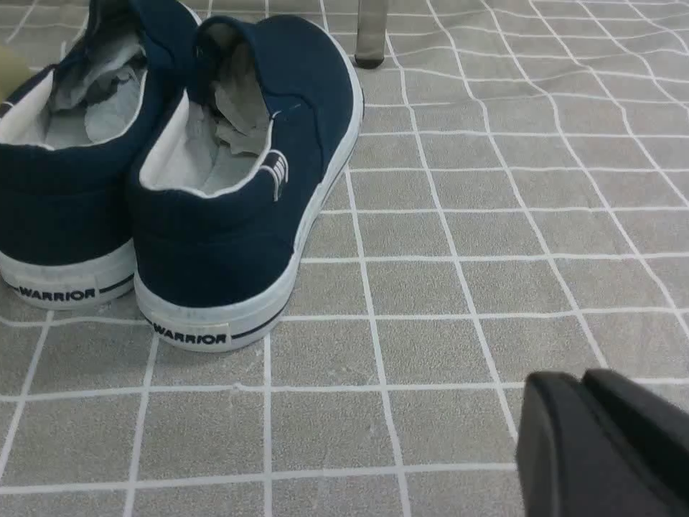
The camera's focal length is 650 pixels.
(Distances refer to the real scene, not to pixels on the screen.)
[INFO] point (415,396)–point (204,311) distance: 96 millimeters
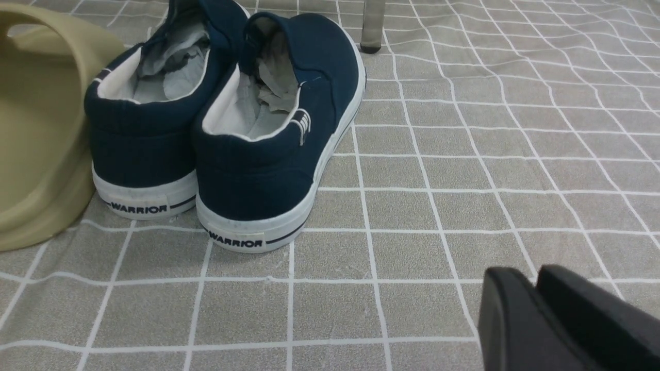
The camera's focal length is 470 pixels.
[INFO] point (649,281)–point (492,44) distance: 344 millimeters
